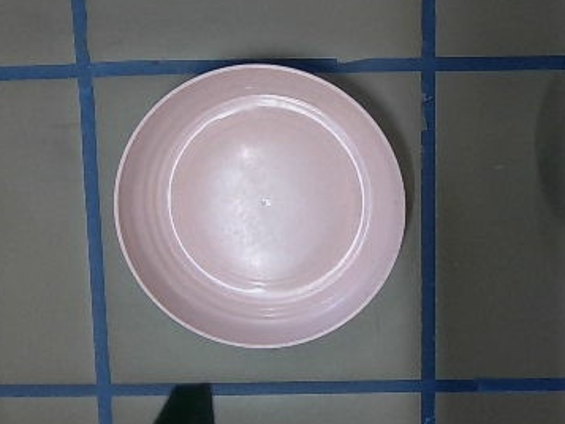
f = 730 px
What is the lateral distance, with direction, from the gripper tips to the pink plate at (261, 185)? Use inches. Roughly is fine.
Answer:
4 inches to the left
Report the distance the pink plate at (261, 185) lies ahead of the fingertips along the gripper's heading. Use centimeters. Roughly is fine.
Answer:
37 centimeters
